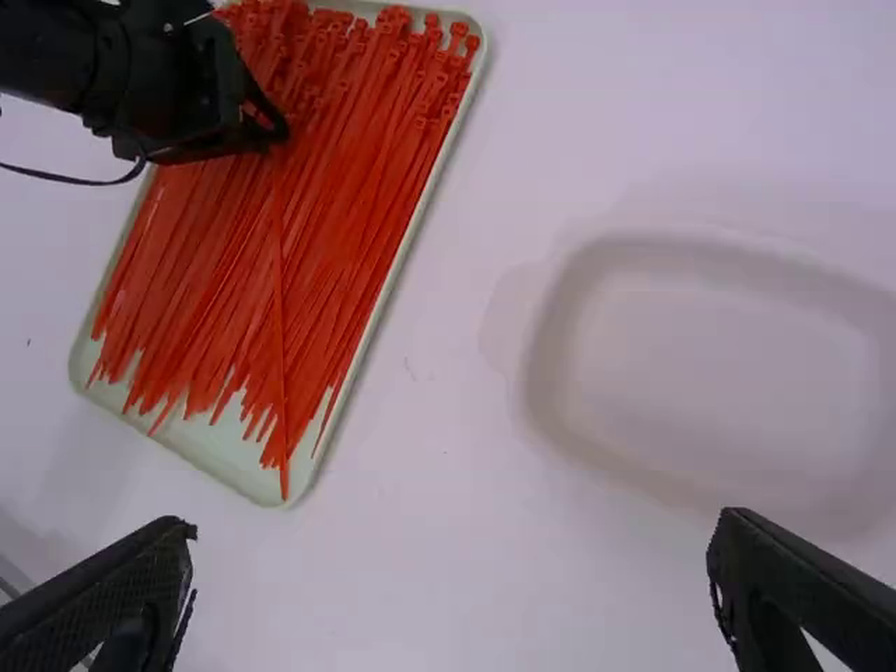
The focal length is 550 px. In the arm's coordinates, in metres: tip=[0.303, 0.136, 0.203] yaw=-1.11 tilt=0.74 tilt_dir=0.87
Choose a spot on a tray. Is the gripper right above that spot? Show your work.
Tray: at (209, 454)
Spot straight below the gripper: (596, 485)
Offset right in the image ≈ -0.278 m
Offset up in the image ≈ 0.020 m
Image right, in the arm's axes = (cos(yaw), sin(yaw)) = (cos(-1.11), sin(-1.11)) = (0.445, -0.896)
Image up, in the arm's axes = (-sin(yaw), cos(yaw)) = (0.896, 0.445)
Move = offset right * image right + offset up * image up = -0.278 * (0.445, -0.896) + 0.020 * (0.896, 0.445) = (-0.106, 0.258) m
New position = tip + move = (0.303, 0.136) + (-0.106, 0.258) = (0.197, 0.394) m
Distance to move = sqrt((-0.106)^2 + 0.258^2) = 0.279 m
Lined up (within 0.02 m)? 0.279 >= 0.02, so no
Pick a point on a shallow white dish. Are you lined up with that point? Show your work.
Shallow white dish: at (702, 380)
Spot straight below the gripper: (596, 485)
Offset right in the image ≈ 0.061 m
Offset up in the image ≈ 0.057 m
Image right, in the arm's axes = (cos(yaw), sin(yaw)) = (cos(-1.11), sin(-1.11)) = (0.445, -0.896)
Image up, in the arm's axes = (-sin(yaw), cos(yaw)) = (0.896, 0.445)
Move = offset right * image right + offset up * image up = 0.061 * (0.445, -0.896) + 0.057 * (0.896, 0.445) = (0.078, -0.029) m
New position = tip + move = (0.303, 0.136) + (0.078, -0.029) = (0.381, 0.107) m
Distance to move = sqrt(0.078^2 + (-0.029)^2) = 0.083 m
Lined up (within 0.02 m)? 0.083 >= 0.02, so no
